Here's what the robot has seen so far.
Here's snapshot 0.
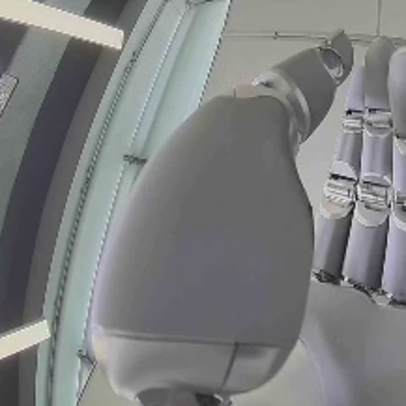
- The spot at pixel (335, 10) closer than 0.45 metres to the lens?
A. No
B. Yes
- A.
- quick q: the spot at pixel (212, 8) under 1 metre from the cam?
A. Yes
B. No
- B.
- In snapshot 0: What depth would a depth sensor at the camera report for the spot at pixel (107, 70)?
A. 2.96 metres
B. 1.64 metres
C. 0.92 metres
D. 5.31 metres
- B.
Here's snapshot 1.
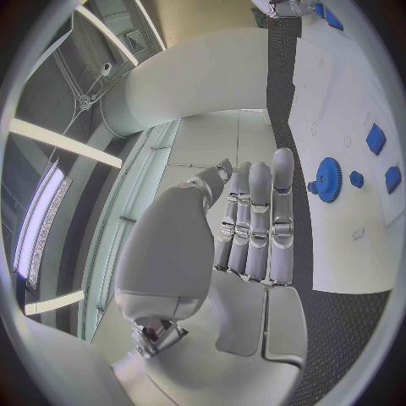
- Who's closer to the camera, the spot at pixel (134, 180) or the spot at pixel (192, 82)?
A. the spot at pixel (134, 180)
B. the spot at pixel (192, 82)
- B.
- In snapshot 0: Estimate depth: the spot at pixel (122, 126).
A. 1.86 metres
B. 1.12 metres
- A.
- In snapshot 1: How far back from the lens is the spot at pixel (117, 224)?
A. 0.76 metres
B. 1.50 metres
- B.
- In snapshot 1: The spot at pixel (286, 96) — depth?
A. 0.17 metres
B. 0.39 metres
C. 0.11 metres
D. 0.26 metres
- D.
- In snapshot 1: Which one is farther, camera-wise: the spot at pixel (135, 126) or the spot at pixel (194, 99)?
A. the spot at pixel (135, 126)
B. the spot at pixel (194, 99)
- A.
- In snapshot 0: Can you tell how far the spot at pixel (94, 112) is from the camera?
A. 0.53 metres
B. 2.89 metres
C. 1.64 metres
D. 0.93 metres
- C.
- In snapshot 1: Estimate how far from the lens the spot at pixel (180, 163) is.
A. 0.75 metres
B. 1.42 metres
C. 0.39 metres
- B.
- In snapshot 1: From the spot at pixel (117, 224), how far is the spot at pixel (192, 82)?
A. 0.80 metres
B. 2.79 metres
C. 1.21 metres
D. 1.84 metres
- D.
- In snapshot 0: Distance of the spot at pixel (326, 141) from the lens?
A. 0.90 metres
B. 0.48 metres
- A.
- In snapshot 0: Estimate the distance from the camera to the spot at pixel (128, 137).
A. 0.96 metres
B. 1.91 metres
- B.
